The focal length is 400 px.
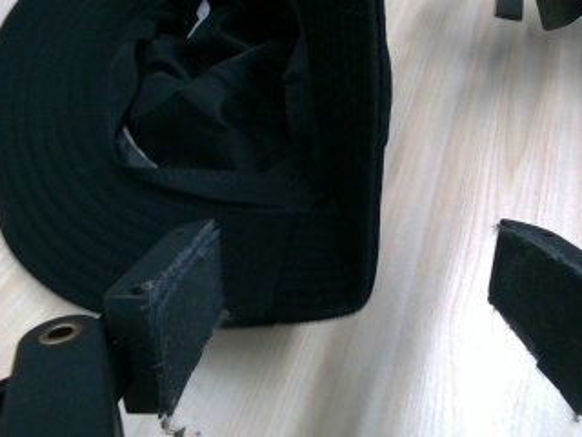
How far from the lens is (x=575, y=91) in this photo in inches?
10.03

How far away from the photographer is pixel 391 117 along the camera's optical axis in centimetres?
24.9

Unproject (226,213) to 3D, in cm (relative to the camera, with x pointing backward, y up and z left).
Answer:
(-20.9, 0.2, 3.3)

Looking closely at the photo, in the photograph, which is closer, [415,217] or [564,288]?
[564,288]

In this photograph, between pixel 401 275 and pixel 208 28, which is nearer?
pixel 401 275

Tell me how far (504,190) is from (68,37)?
0.317m

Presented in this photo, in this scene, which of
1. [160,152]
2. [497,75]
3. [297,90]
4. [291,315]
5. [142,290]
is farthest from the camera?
[497,75]

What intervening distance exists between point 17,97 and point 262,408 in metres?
0.251

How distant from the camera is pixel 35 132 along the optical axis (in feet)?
0.821

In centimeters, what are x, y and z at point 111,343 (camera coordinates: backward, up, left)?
(-6.8, -2.1, 3.0)

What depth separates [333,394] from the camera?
0.163m

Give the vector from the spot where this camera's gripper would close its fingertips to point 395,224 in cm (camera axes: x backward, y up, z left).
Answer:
(-9.2, 0.4, -3.7)

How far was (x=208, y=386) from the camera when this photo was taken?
0.549 feet

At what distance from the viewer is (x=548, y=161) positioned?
22.3cm

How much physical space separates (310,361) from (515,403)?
0.285 ft

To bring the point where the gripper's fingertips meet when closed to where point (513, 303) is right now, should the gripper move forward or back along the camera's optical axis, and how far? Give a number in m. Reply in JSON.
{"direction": "back", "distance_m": 0.024}

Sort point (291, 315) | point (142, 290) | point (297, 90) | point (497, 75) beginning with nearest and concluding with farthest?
point (142, 290) → point (291, 315) → point (297, 90) → point (497, 75)

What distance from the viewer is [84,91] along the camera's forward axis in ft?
0.871

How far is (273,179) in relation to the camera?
212 millimetres

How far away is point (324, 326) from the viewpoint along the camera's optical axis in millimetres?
178

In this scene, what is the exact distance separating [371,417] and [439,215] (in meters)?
0.107

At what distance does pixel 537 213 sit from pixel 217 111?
181 mm

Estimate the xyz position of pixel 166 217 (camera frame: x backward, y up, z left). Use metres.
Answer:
(-0.211, 0.001, 0.064)

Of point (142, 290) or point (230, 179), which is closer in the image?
point (142, 290)

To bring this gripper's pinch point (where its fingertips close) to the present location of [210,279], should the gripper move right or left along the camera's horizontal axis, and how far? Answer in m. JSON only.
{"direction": "left", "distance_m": 0.037}

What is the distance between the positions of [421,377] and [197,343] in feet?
0.380

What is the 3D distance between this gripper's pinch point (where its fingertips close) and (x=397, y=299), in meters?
0.083
